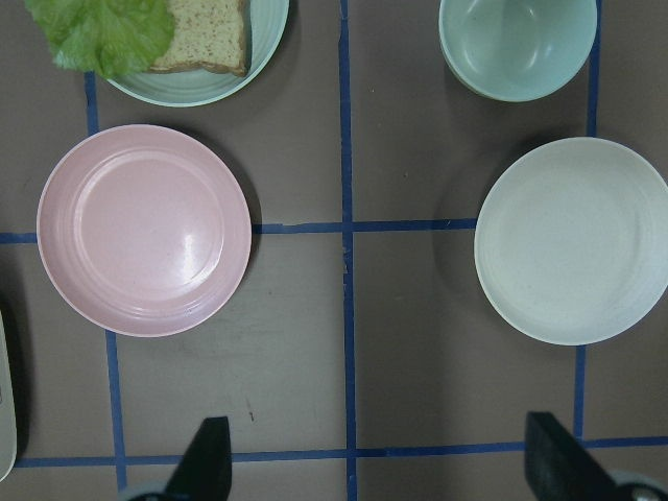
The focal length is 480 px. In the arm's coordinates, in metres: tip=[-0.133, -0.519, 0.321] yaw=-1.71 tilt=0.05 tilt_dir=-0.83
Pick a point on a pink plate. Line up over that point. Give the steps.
Pink plate: pixel (144, 221)
Where the gripper would land: (341, 284)
Offset right in the image ≈ -0.192 m
Offset up in the image ≈ 0.068 m
Image right, in the arm's axes = (cos(yaw), sin(yaw)) = (cos(-1.71), sin(-1.71)) = (-0.139, -0.990)
Image up, in the arm's axes = (-sin(yaw), cos(yaw)) = (0.990, -0.139)
Move = offset right × image right + offset up × image up = -0.192 × (-0.139, -0.990) + 0.068 × (0.990, -0.139) = (0.094, 0.181) m
Goal = tip + move = (-0.133, -0.519) + (0.094, 0.181) = (-0.039, -0.338) m
Length of the move = √(0.094² + 0.181²) = 0.204 m
Lined up already (within 0.02 m)? 0.204 ≥ 0.02, so no
